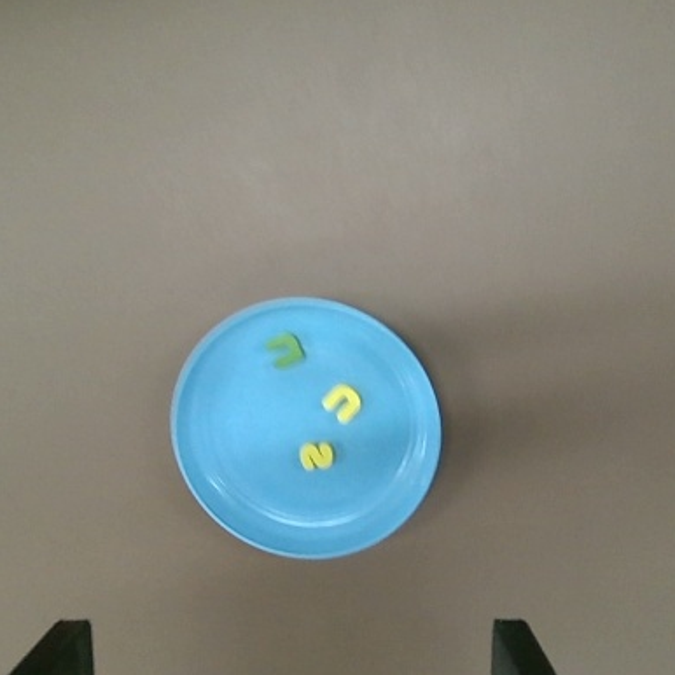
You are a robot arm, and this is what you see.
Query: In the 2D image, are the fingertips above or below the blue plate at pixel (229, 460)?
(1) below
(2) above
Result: (1)
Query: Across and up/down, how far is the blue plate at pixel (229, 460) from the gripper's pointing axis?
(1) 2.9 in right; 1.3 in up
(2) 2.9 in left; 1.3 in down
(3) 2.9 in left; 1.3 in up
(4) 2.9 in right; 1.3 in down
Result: (2)
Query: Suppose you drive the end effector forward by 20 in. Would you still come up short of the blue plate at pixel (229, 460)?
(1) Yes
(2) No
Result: (2)
